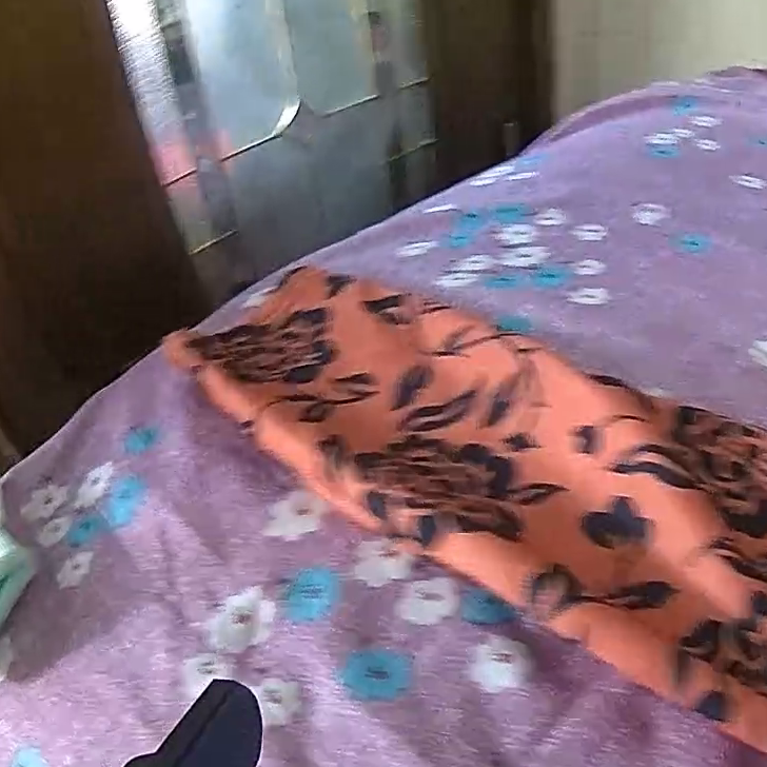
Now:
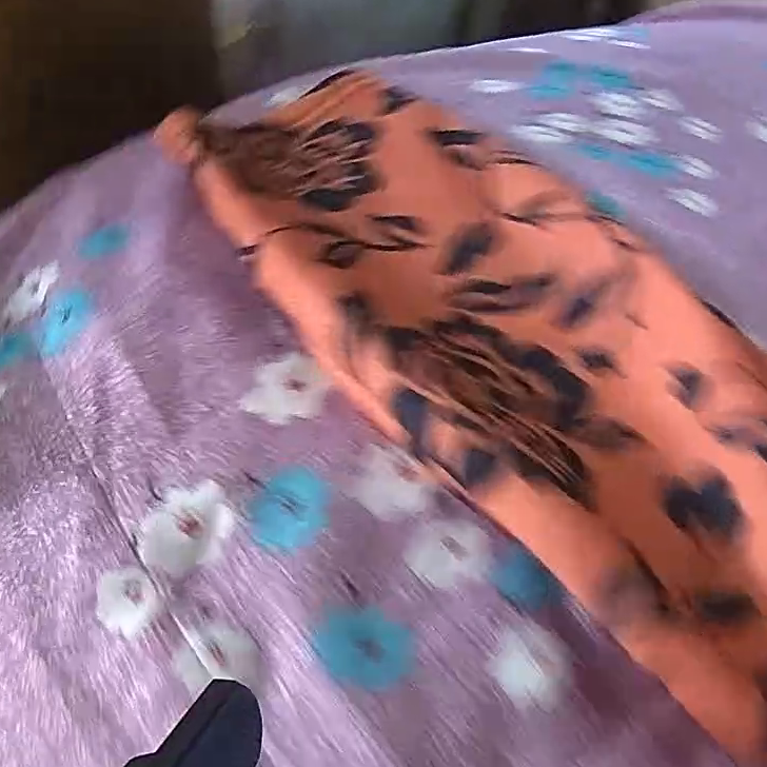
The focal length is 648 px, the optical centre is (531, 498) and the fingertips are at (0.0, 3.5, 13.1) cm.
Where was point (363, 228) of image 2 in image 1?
[329, 390]
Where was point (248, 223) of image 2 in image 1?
[244, 405]
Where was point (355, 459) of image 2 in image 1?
[352, 553]
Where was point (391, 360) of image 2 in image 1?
[360, 476]
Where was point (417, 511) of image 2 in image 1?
[402, 578]
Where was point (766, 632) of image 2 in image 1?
[685, 606]
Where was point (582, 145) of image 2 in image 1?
[490, 279]
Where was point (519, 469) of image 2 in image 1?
[460, 527]
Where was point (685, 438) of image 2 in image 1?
[594, 481]
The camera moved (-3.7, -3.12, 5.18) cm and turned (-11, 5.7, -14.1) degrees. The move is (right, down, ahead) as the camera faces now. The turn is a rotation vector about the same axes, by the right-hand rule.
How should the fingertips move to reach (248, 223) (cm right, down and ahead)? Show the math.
In image 1: (244, 405)
Lens distortion: too large to triangulate
Depth ~ 17.7 cm
Right of the camera ~ -8.9 cm
Down from the camera ~ -8.7 cm
From the fingertips = (right, down, depth) - fingertips = (-8.9, -8.7, 17.7) - (0.0, 3.5, 13.1) = (-8.9, -12.2, 4.6) cm
Is that point where the fingertips would close? no
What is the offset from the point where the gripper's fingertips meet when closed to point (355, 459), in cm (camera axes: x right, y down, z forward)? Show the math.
In image 1: (352, 553)
Lens distortion: small
Corrected for the turn = (352, 553) rotated by (11, -5.7, 14.1) degrees = (286, 374)
Shift in y = 374 - 459 = -85 px
Pixels from centre = 374 - 498 = -124 px
Depth = (focal length * move down - pixels from centre * move ahead) / shift = (648 * (-3.12) - (-124) * 5.18) / (-85) = (-2021.76 - (-642.32)) / (-85) = -1379.44 / (-85) = 16.2 cm
Right of the camera = (x - centre x) * depth / focal length = (355 - 531) * 16.2 / 648 = -4.4 cm
Down from the camera = (y - centre y) * depth / focal length = (459 - 498) * 16.2 / 648 = -1.0 cm
From the fingertips = (right, down, depth) - fingertips = (-4.4, -1.0, 16.2) - (0.0, 3.5, 13.1) = (-4.4, -4.5, 3.1) cm
Is that point where the fingertips would close? no
